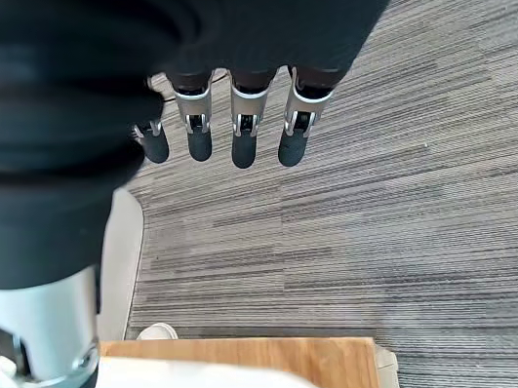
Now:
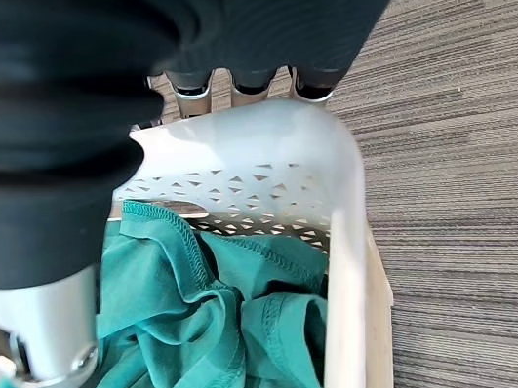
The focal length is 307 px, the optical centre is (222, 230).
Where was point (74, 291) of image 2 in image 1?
on the gripper
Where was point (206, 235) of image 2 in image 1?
out of view
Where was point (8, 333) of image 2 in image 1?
on the gripper
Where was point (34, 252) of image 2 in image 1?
on the gripper
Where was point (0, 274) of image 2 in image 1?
on the gripper
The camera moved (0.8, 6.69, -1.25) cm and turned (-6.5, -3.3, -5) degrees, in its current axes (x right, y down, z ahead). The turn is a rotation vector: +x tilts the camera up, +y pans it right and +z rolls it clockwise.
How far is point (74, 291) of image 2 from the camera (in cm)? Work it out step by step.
Match in image 1: it moves with the camera, so can't triangulate
Depth ≈ 6.2 cm
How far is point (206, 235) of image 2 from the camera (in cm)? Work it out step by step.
Match in image 1: out of view, so can't triangulate
Depth ≈ 18.9 cm
